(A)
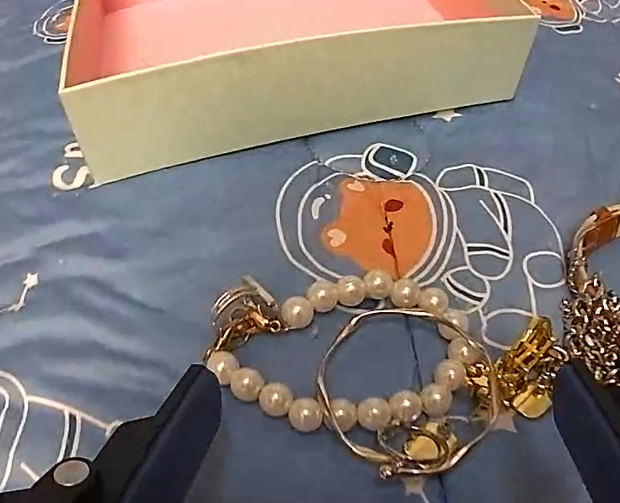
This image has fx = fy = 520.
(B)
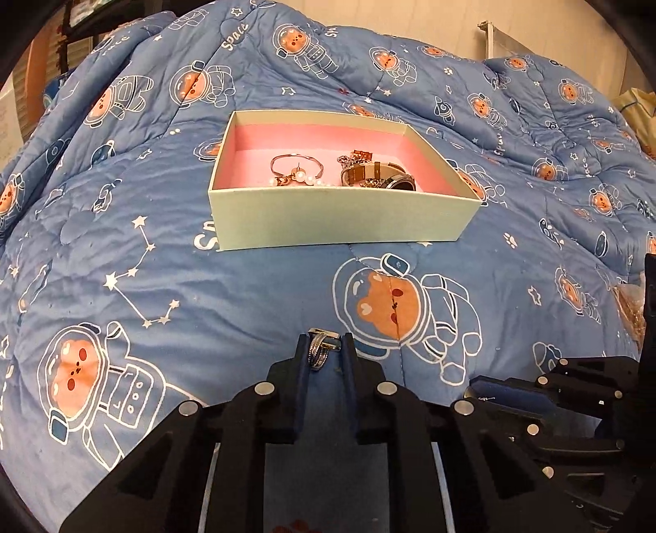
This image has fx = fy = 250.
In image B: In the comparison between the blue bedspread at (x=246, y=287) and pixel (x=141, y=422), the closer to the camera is pixel (x=141, y=422).
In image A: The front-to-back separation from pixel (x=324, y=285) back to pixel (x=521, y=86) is 7.4 centimeters.
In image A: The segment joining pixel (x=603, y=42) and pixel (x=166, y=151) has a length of 26.2 centimeters.
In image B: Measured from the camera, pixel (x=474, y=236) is 20.9 centimeters away.
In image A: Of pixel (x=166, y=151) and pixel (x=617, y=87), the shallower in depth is pixel (x=166, y=151).
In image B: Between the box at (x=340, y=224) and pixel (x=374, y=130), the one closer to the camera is the box at (x=340, y=224).
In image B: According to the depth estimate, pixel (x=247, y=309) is 13.1 centimeters from the camera.
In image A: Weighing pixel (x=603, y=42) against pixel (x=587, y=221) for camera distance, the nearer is pixel (x=587, y=221).
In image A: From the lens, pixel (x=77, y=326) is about 15.6 centimeters away.
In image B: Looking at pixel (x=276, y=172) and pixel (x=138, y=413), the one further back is pixel (x=276, y=172).
